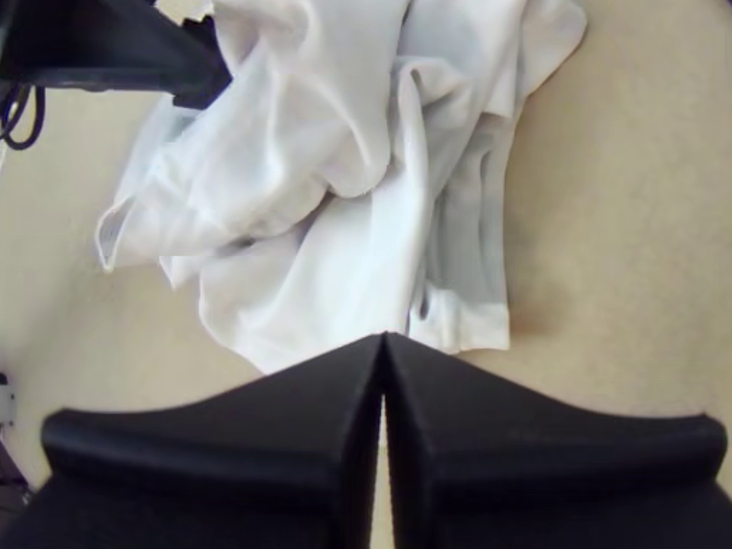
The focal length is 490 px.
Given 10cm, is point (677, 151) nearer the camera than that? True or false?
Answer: False.
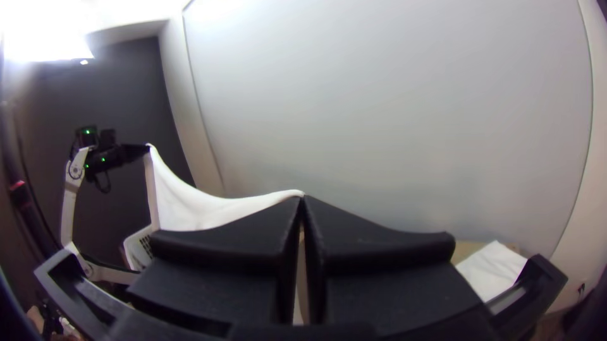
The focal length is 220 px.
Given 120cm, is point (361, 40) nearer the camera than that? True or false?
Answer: True.
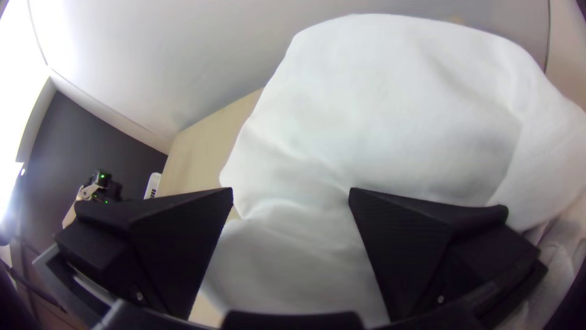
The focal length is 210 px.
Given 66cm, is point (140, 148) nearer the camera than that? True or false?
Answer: False.
